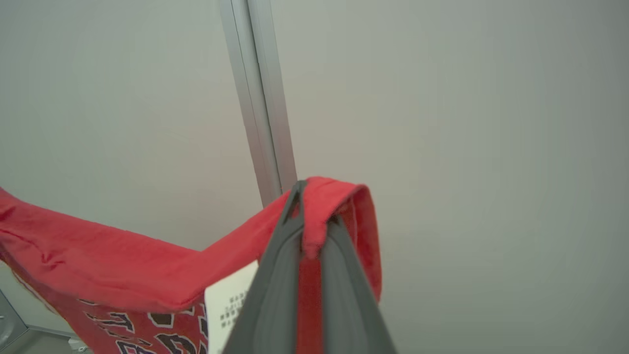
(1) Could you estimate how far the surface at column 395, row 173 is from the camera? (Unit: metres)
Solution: About 0.339 metres.
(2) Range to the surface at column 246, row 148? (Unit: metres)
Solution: About 0.366 metres.
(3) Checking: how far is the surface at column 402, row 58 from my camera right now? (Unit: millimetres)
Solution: About 291 millimetres.
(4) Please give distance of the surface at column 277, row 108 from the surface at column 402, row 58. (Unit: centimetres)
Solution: About 17.3 centimetres.
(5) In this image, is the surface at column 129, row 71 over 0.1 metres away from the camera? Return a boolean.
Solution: True
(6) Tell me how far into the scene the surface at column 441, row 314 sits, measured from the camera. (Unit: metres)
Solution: About 0.411 metres.
